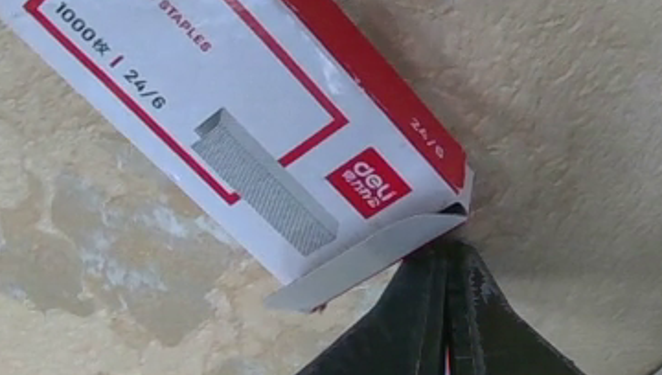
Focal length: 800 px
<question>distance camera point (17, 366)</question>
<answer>194mm</answer>
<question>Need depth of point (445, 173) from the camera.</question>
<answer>125mm</answer>
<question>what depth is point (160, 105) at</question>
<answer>127mm</answer>
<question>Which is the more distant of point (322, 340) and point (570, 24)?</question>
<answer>Point (322, 340)</answer>
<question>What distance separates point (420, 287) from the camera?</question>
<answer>115mm</answer>
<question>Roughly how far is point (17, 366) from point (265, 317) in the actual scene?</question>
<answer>64mm</answer>
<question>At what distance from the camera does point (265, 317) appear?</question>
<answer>169mm</answer>
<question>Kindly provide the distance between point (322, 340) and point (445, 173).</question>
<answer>59mm</answer>
